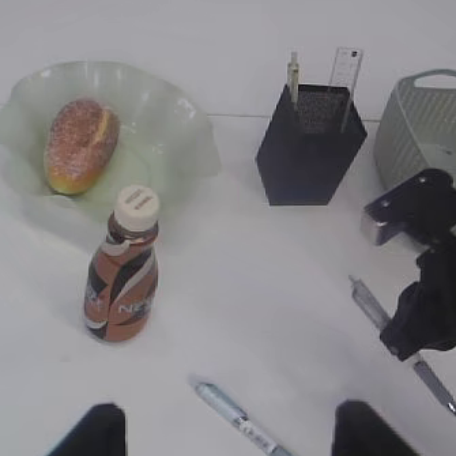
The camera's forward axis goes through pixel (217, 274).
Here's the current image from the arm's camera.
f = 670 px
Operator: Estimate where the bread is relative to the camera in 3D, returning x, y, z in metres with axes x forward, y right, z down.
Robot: 0.642, -0.129, -0.132
